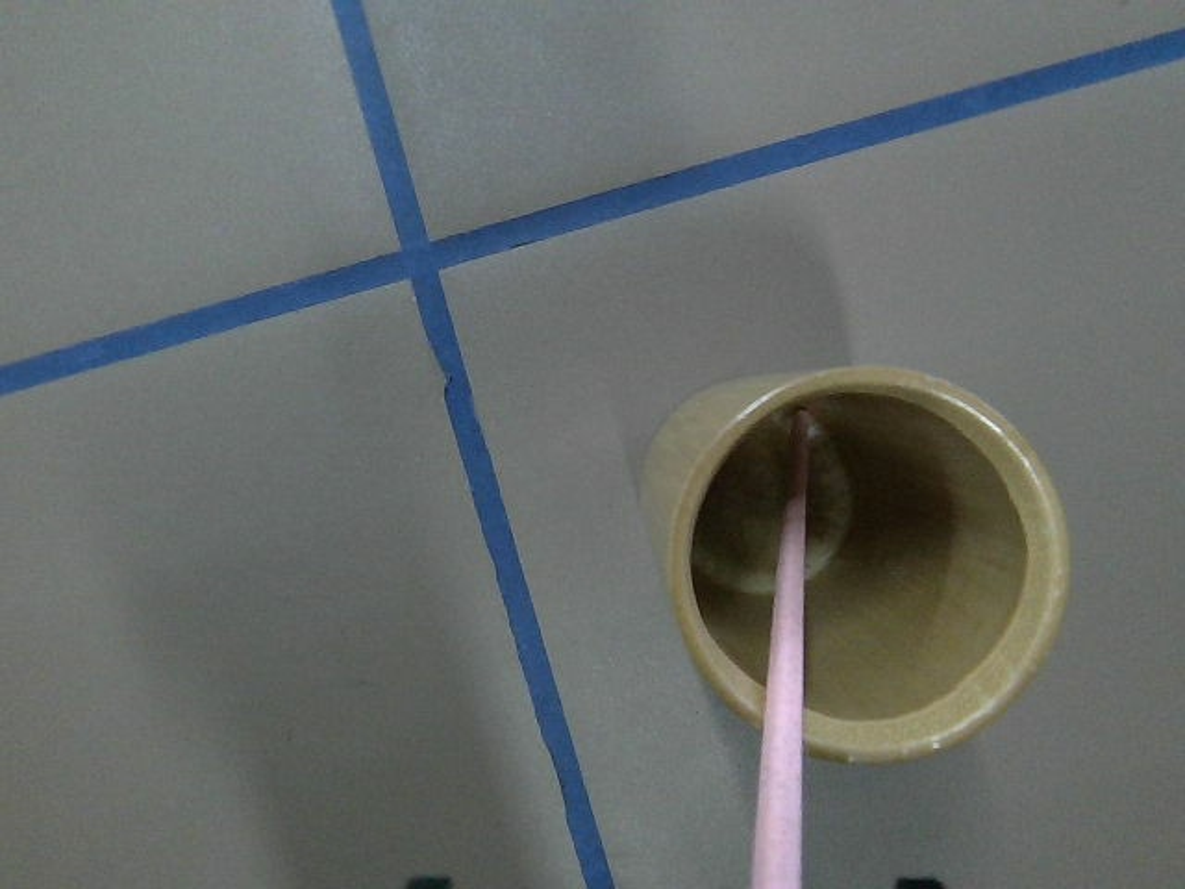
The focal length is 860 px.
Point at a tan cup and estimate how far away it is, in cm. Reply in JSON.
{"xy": [935, 523], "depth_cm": 22.8}
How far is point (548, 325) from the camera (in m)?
0.299
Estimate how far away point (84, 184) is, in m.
0.295
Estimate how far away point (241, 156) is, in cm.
29.5
